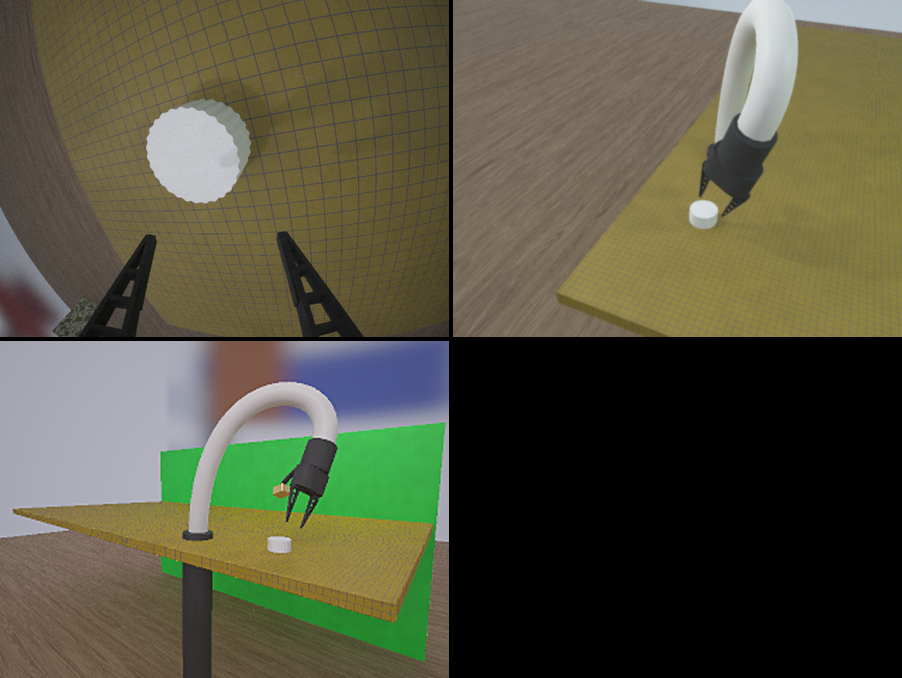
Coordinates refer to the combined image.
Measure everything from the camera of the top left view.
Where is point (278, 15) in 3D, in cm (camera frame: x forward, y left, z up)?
(10.3, -3.0, 8.1)

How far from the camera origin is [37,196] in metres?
1.644

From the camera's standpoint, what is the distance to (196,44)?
0.405 ft

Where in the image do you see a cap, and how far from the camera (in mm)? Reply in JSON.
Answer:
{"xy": [199, 150], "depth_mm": 120}

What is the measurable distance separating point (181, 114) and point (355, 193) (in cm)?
11.6

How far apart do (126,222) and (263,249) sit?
0.443ft

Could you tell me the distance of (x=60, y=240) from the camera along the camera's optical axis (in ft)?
5.997

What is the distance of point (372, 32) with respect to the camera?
9.1 cm

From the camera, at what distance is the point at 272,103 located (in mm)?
126

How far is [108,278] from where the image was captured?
1.740 metres

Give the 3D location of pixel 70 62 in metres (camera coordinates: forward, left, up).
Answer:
(0.157, 0.135, 0.092)

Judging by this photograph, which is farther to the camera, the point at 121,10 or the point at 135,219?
the point at 135,219

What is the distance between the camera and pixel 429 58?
0.274ft

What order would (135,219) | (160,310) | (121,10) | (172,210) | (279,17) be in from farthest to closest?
(160,310), (135,219), (172,210), (121,10), (279,17)

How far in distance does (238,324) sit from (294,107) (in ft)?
0.824

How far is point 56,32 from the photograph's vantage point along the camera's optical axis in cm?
14.8

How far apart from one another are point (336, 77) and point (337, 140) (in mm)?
36

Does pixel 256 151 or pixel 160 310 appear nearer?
pixel 256 151
